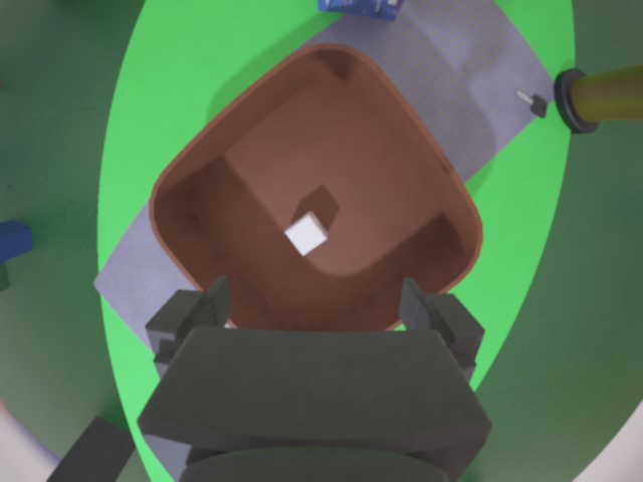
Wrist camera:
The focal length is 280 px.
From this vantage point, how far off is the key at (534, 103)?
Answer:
24.3 cm
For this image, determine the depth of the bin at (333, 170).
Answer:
27.5 cm
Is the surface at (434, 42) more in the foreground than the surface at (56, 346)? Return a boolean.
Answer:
true
